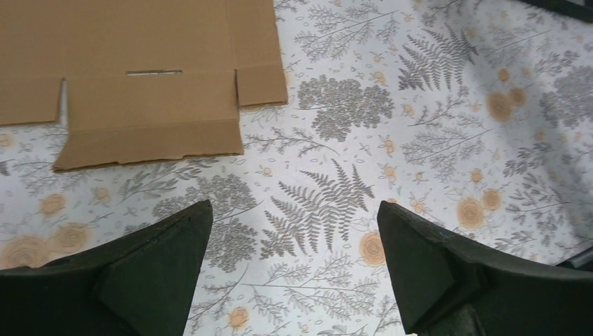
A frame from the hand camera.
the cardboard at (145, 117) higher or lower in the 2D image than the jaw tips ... higher
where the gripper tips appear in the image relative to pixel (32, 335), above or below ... above
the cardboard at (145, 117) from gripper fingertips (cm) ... 25.7
